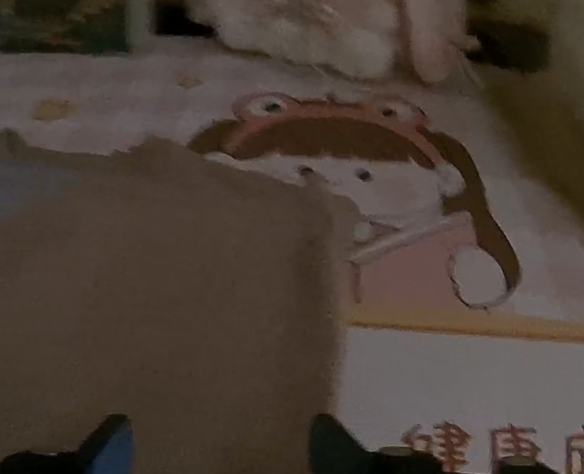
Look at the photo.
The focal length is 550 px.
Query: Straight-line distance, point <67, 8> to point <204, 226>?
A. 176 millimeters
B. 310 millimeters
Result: B
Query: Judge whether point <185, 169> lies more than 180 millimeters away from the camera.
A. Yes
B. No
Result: A
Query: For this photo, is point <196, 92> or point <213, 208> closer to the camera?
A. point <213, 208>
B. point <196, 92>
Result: A
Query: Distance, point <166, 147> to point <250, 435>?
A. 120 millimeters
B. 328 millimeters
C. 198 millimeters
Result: C
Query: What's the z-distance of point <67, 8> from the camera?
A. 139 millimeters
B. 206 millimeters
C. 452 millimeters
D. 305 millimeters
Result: C
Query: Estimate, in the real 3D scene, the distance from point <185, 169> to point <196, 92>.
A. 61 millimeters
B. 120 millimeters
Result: B
